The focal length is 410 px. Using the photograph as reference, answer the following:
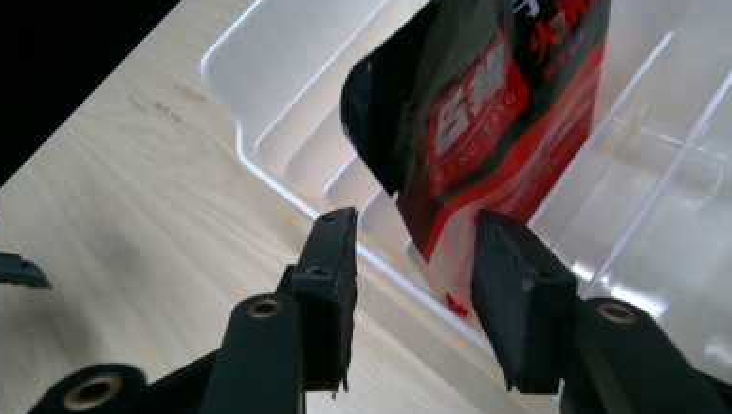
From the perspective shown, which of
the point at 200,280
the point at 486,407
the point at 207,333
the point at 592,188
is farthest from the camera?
the point at 200,280

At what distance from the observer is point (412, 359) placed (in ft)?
0.631

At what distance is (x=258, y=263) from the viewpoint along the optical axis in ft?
0.830

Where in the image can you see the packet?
[490, 116]

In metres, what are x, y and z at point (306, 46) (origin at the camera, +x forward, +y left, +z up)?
(0.232, 0.033, 0.090)

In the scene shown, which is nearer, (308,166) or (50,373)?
(308,166)

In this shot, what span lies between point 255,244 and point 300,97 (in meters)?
0.101

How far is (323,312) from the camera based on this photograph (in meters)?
0.073

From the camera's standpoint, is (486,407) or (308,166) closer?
(486,407)

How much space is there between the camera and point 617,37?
16.9 cm

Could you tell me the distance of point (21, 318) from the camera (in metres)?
0.315

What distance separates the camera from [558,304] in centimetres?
7.0

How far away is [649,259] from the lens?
17.3 centimetres

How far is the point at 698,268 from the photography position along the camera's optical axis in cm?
16.4

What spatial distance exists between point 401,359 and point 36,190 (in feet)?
1.279

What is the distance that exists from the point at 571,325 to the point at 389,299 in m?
0.145

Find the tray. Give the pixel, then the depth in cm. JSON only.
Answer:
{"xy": [287, 69], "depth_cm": 23.1}

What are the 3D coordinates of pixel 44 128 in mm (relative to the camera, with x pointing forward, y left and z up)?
(493, 380, 93)

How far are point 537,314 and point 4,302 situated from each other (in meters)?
0.414
